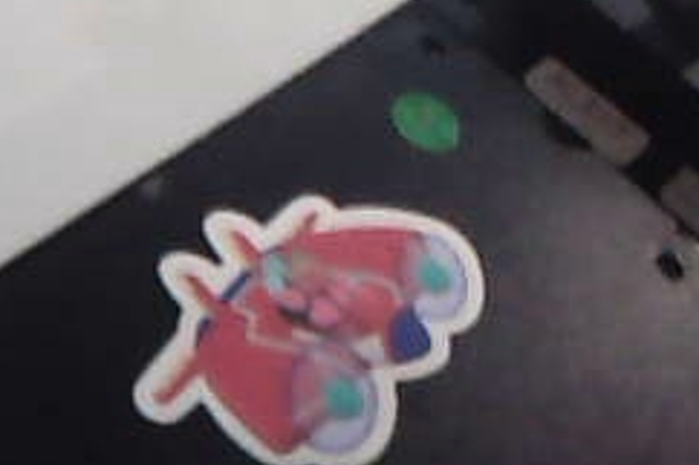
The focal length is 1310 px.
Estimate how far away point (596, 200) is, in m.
0.19
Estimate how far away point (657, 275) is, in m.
0.18
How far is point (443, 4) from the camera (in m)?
0.20
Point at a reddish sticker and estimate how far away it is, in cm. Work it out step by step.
Position in the image: (324, 304)
Edges: (184, 307), (447, 360)
Apparent size = √((447 − 184)² + (360 − 307)²) = 268 px
True size ≈ 3.4 cm
Depth = focal length × true size / apparent size = 1310 × 3.4 / 268 = 16.6 cm
